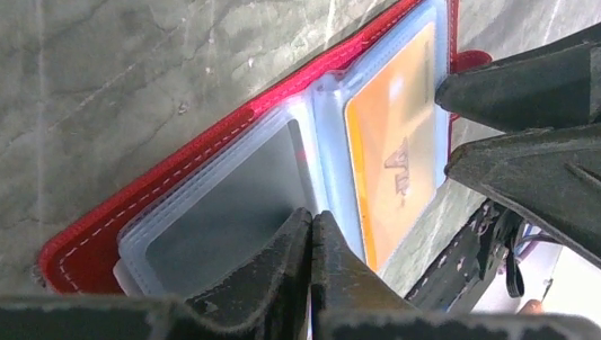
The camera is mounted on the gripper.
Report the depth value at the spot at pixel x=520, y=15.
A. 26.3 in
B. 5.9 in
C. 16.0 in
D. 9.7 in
D
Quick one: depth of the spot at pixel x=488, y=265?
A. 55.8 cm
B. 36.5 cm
B
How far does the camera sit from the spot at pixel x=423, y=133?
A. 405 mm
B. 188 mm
B
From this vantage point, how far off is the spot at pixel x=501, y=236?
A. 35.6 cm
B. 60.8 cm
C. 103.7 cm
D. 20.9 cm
A
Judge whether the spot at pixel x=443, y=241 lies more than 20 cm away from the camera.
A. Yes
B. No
A
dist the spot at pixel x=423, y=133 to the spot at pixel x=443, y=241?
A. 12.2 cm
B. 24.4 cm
A
